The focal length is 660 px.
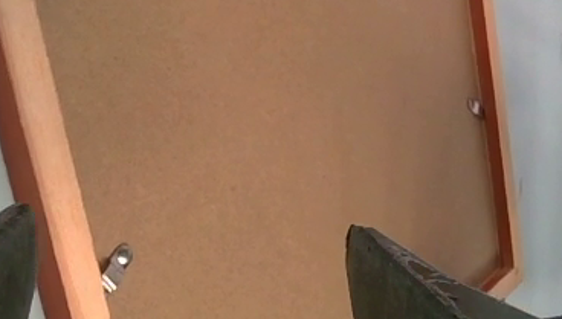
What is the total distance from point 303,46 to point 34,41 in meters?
0.144

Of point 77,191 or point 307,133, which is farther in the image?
point 307,133

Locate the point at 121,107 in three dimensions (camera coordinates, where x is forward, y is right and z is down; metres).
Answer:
(0.233, -0.058, -0.019)

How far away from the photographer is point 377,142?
35.4 centimetres

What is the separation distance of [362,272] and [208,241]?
133 mm

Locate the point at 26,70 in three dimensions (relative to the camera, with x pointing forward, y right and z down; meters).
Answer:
(0.194, -0.079, -0.027)

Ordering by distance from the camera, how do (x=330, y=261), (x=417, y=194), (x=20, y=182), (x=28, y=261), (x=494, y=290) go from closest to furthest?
1. (x=28, y=261)
2. (x=20, y=182)
3. (x=330, y=261)
4. (x=417, y=194)
5. (x=494, y=290)

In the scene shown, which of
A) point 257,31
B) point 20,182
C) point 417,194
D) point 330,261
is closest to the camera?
point 20,182

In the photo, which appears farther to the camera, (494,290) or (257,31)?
(494,290)

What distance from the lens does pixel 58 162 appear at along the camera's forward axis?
0.201 metres

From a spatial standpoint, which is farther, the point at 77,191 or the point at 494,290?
the point at 494,290

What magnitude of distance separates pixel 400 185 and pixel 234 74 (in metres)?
0.136

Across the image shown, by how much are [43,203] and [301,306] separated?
149 mm

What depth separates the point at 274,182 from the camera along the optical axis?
0.293 m

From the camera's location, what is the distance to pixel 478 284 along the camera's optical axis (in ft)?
1.458

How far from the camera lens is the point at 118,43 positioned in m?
0.234

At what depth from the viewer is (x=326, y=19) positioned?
1.063ft

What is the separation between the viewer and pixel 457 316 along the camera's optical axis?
0.095 metres

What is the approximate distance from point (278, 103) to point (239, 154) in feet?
0.112

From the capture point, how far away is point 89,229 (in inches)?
8.28

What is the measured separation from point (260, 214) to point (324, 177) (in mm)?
47

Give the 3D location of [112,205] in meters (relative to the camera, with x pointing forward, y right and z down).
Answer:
(0.227, -0.060, 0.016)

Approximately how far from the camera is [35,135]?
0.645 feet
